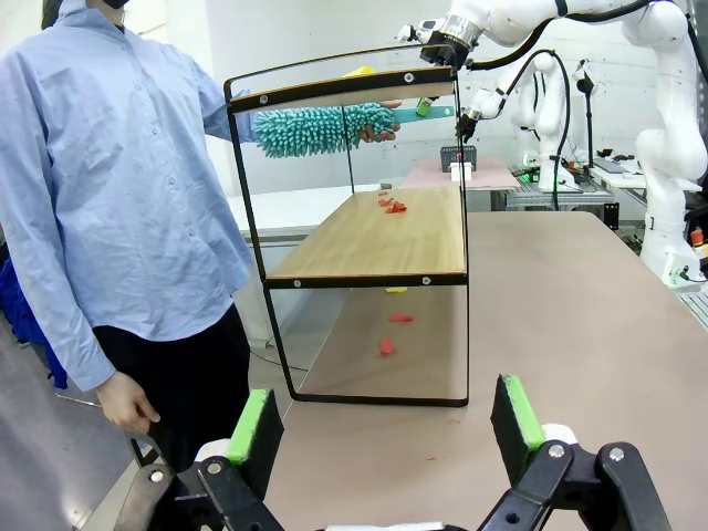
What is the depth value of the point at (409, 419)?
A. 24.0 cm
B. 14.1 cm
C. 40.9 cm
C. 40.9 cm
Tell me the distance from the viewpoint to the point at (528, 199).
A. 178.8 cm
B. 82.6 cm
A. 178.8 cm
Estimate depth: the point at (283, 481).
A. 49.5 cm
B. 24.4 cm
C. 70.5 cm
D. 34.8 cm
D. 34.8 cm
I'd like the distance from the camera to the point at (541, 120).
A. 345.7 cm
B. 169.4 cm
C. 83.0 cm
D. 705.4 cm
B. 169.4 cm
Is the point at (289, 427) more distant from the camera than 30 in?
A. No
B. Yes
A. No
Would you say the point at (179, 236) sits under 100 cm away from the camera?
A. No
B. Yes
B. Yes
